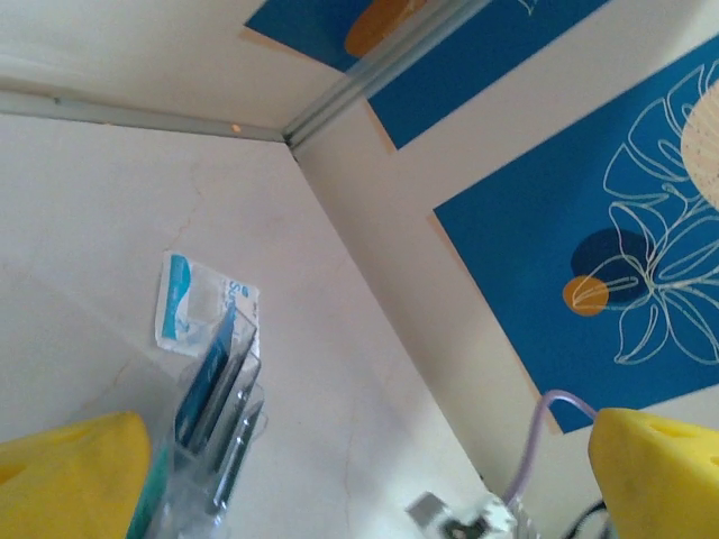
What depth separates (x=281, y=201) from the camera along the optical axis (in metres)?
0.601

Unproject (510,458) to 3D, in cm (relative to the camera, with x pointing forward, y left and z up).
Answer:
(74.9, -25.7, -32.4)

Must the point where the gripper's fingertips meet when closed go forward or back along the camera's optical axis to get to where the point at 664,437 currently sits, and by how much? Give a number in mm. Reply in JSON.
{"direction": "back", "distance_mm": 19}

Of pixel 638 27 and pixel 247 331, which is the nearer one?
pixel 247 331

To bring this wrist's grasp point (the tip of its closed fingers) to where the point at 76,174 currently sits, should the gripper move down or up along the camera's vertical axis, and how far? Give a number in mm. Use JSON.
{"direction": "up", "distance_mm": 113}

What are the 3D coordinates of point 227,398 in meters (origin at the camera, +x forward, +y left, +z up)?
(0.267, 0.080, -0.078)

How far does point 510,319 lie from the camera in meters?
0.704

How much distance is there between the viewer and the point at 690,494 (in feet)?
0.214

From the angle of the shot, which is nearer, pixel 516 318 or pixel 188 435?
pixel 188 435

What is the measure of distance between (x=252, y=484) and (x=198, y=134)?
0.399 metres

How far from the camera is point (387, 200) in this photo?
74.3 cm

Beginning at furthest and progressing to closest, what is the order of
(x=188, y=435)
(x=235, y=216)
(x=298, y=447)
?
(x=235, y=216) > (x=298, y=447) > (x=188, y=435)

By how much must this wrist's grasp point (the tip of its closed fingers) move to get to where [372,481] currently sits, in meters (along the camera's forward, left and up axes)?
(0.379, -0.012, -0.193)

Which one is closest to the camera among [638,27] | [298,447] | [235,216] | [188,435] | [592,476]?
[188,435]

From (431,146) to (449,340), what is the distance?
1.054 feet

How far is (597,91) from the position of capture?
60.4 cm

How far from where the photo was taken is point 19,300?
0.281 metres

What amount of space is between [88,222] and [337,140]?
48.0 cm

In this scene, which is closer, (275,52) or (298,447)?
(298,447)

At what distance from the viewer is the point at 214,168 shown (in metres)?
0.516

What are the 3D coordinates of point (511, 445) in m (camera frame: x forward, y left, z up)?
(0.743, -0.256, -0.299)

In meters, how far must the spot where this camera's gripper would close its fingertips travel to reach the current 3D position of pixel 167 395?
0.286

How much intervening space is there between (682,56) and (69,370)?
746 millimetres

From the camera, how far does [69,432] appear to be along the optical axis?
0.083m

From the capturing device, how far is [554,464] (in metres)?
0.724

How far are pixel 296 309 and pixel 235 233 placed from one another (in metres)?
0.110

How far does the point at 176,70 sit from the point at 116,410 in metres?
0.343
